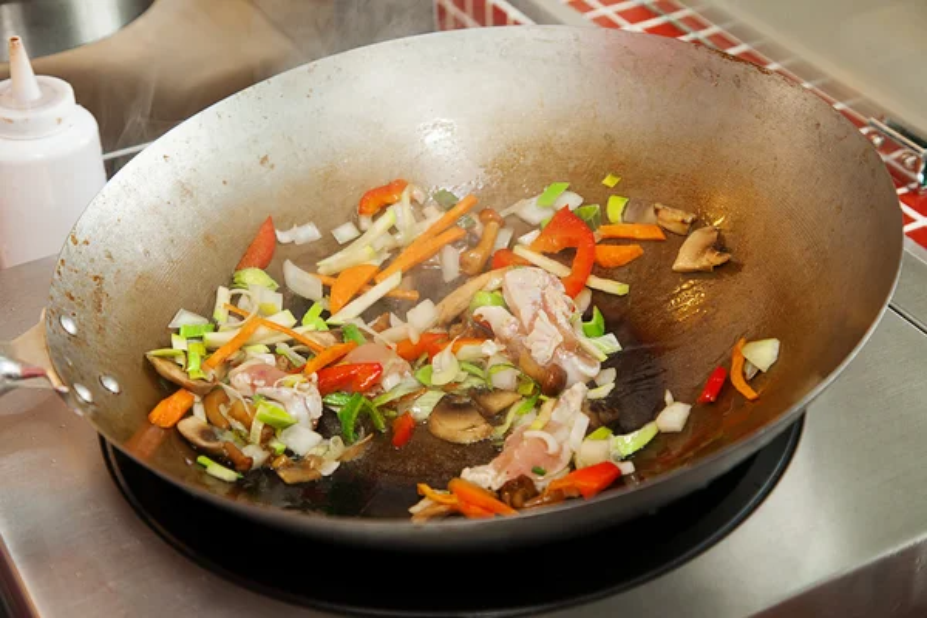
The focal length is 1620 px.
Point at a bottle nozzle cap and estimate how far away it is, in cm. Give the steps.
Pixel: (22, 74)
Opposite edges: (14, 36), (28, 105)
Size in pixels = √((28 - 14)² + (105 - 36)²) = 70 px
True size ≈ 3.2 cm
Distance from the camera = focal length × true size / size in pixels = 1620 × 3.2 / 70 = 74.1 cm
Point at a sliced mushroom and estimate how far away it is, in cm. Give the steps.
Pixel: (464, 297)
Opposite edges: (438, 319), (507, 268)
Size in pixels = √((507 - 438)² + (319 - 268)²) = 86 px
True size ≈ 3.8 cm
Distance from the camera = focal length × true size / size in pixels = 1620 × 3.8 / 86 = 71.6 cm
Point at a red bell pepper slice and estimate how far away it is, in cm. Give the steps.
Pixel: (569, 238)
Opposite edges: (558, 210), (581, 291)
Size in pixels = √((581 - 558)² + (291 - 210)²) = 84 px
True size ≈ 3.8 cm
Distance from the camera = focal length × true size / size in pixels = 1620 × 3.8 / 84 = 73.3 cm
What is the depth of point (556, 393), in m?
0.672
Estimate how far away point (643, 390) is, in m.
0.672
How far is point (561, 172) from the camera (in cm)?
77.0
